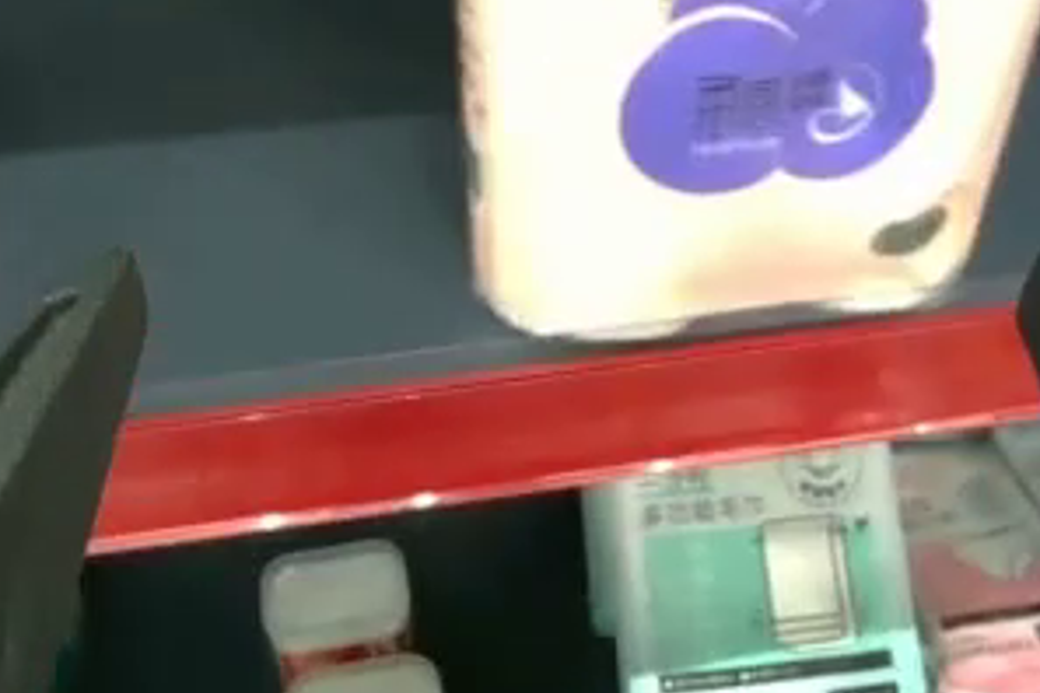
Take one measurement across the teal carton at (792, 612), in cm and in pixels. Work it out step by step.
Real size ≈ 17.4 cm
Edges: (618, 636), (910, 597)
Size in the image = √((910 − 618)² + (636 − 597)²) = 295 px
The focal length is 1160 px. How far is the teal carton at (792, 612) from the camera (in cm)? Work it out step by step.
Distance = focal length × real size ÷ size in the image = 1160 × 17.4 ÷ 295 = 68.4 cm
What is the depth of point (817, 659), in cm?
65.1
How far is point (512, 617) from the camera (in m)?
0.716
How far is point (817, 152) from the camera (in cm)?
30.9
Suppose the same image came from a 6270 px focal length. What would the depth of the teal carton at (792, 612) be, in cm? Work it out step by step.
Distance = focal length × real size ÷ size in the image = 6270 × 17.4 ÷ 295 = 369.8 cm
